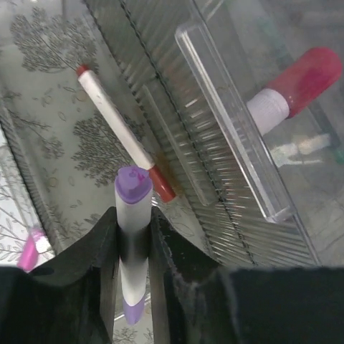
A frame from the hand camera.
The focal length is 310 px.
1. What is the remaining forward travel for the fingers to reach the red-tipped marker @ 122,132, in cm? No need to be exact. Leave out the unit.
9
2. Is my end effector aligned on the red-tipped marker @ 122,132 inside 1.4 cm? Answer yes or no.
no
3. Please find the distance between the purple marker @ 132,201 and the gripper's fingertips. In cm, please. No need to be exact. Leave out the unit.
5
